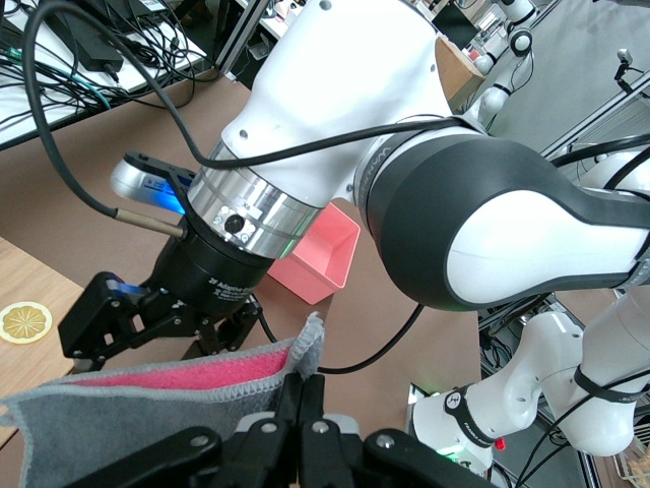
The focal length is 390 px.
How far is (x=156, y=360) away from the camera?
62.4cm

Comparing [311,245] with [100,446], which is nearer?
[100,446]

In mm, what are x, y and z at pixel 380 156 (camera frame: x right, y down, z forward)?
(35, -62, 265)

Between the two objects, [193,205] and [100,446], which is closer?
[100,446]

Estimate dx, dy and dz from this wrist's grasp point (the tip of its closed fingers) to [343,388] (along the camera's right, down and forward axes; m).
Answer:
(0.044, 0.240, 0.683)

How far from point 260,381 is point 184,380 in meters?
0.03

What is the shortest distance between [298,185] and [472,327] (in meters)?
1.25

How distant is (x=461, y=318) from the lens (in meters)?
1.38

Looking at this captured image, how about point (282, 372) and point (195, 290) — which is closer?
point (282, 372)

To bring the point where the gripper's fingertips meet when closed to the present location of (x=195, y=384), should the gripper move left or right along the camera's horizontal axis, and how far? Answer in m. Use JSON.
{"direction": "left", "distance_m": 0.046}

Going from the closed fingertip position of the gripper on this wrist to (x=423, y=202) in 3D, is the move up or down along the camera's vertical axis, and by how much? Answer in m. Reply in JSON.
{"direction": "up", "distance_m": 0.088}

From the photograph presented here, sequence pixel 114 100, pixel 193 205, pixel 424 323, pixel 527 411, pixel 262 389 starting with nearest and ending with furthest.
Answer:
pixel 262 389
pixel 193 205
pixel 527 411
pixel 114 100
pixel 424 323

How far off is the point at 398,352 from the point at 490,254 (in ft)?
2.88

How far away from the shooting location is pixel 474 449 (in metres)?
0.85

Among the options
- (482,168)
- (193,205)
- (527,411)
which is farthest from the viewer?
(527,411)

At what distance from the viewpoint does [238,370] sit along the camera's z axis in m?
0.17

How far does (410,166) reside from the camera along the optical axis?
228 millimetres

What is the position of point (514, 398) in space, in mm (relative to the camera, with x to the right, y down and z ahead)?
(371, 298, 779)

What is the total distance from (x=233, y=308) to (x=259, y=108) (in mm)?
181

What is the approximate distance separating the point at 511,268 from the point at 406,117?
0.424 feet

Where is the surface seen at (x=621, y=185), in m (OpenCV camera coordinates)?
(0.241, -0.052, 0.322)

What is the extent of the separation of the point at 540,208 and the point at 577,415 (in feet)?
1.86

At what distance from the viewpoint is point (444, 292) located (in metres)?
0.23

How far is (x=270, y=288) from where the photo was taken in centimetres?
87.9

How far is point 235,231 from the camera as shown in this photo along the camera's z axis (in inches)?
12.45

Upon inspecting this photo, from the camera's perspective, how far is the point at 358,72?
26.0 cm

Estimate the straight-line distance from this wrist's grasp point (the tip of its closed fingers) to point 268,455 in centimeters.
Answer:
6.3
